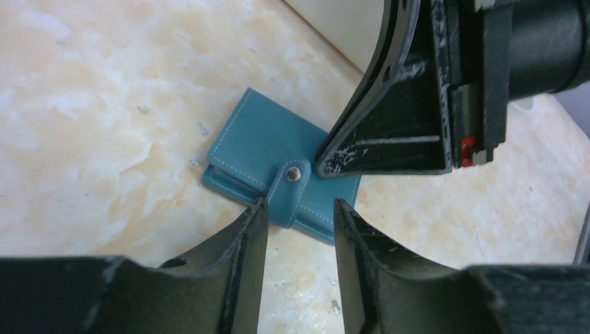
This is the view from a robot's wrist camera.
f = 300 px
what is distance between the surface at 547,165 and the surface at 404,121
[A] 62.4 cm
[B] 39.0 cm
B
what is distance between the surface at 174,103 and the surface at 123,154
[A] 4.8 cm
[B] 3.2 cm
A
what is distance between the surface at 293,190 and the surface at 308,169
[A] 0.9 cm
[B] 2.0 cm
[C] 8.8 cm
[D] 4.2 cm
B
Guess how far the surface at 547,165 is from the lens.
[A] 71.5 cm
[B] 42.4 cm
B
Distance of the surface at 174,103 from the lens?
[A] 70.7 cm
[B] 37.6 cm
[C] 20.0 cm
C
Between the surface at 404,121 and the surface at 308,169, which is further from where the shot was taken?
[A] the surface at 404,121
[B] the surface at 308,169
B
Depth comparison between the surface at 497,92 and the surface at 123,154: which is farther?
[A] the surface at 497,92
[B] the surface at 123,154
B
